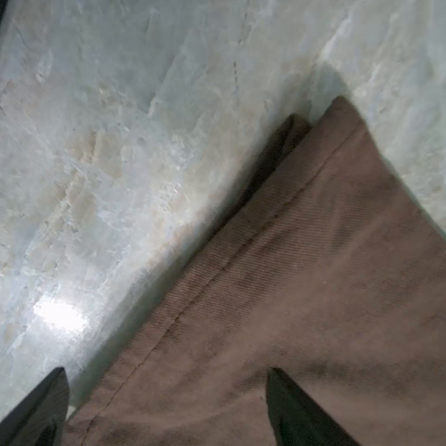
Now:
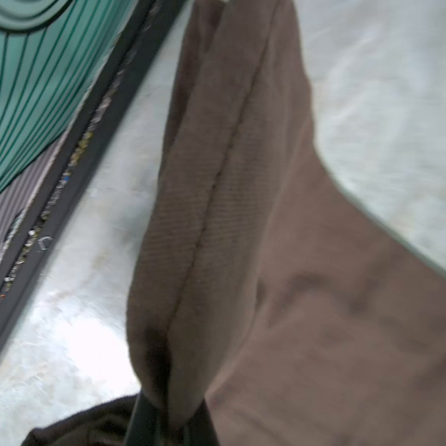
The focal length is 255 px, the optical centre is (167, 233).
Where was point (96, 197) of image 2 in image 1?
out of view
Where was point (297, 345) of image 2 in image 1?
[257, 424]
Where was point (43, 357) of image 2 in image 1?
out of view
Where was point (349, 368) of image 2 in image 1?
hidden
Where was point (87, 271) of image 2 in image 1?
out of view
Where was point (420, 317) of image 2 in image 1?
[394, 364]
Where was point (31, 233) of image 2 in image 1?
out of view
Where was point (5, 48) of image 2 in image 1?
out of view
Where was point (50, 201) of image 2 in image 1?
out of view
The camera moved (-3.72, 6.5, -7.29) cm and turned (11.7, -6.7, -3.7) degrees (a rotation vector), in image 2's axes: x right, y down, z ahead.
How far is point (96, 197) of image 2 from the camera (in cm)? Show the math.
Match in image 1: out of view, so can't triangulate
Depth ≈ 19.3 cm
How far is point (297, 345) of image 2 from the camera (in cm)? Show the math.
Match in image 1: (257, 424)
Lens distortion: small, but non-square pixels can throw off triangulation
Depth ≈ 20.2 cm
